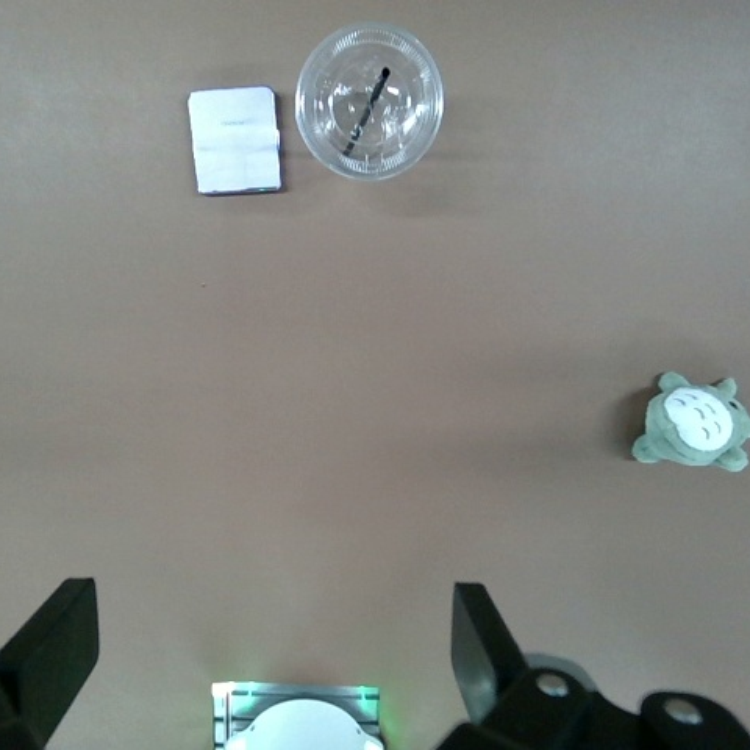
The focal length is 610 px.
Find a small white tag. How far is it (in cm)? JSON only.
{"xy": [235, 133], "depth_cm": 52.8}
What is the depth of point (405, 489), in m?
0.64
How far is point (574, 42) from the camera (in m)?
0.52
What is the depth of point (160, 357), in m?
0.60
